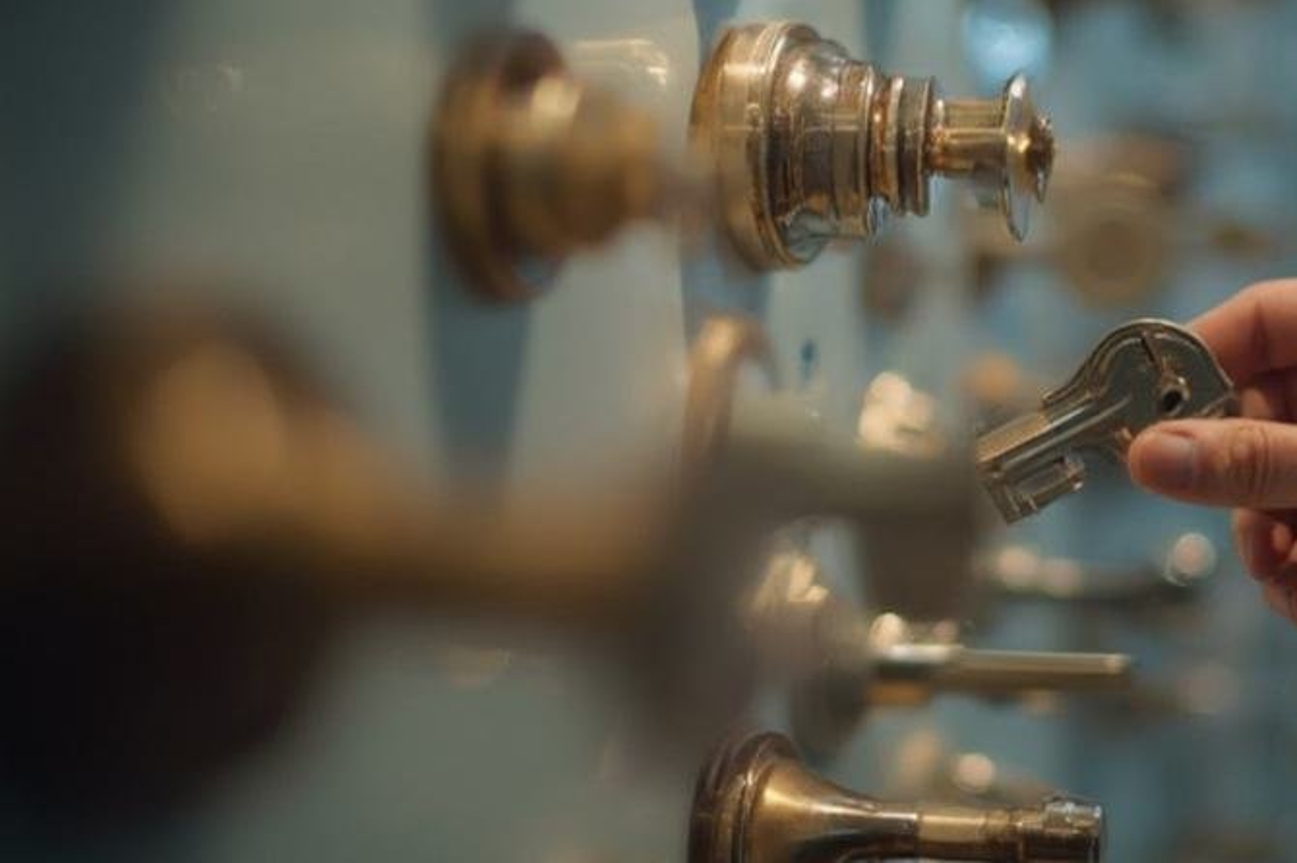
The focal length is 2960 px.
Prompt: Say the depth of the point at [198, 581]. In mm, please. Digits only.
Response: 511

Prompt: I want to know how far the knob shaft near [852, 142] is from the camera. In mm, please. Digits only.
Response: 682

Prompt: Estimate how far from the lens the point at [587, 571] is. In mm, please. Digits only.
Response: 620

